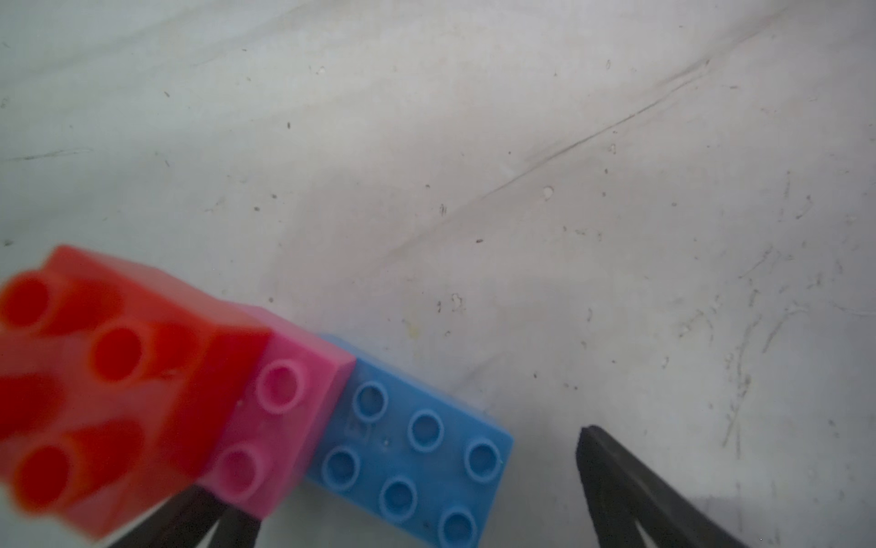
When the pink brick at (272, 434) and the blue brick at (409, 450) are slid together sideways, which edge of the pink brick at (272, 434) makes contact, left or right?
A. right B. left
A. right
If the arm swaps the places of the pink brick at (272, 434) and the blue brick at (409, 450), which way does the pink brick at (272, 434) travel in the image, right or left?
A. left B. right
B. right
